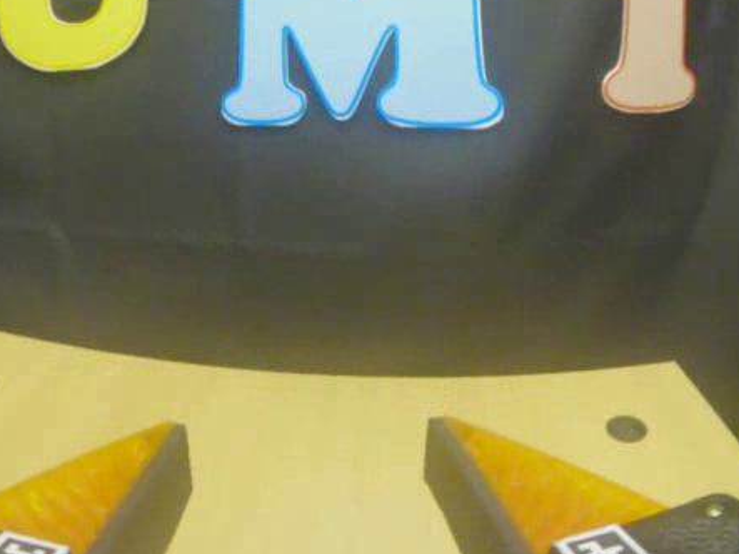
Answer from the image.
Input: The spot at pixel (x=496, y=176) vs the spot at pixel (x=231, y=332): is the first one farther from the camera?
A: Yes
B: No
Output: B
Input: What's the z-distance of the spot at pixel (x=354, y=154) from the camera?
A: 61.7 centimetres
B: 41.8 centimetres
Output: A
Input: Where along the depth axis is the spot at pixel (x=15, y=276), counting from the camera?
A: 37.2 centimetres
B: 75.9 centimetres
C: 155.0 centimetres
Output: B
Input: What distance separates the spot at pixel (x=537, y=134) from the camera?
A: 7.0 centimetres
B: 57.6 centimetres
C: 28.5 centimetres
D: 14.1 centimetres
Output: B
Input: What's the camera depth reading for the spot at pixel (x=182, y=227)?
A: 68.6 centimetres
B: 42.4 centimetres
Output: A
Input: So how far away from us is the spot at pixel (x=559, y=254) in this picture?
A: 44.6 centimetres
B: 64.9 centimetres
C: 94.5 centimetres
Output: B
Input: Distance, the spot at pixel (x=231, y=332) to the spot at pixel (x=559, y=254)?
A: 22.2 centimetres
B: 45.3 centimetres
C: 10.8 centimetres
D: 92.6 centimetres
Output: B
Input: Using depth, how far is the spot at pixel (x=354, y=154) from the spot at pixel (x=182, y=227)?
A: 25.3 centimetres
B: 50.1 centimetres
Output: A
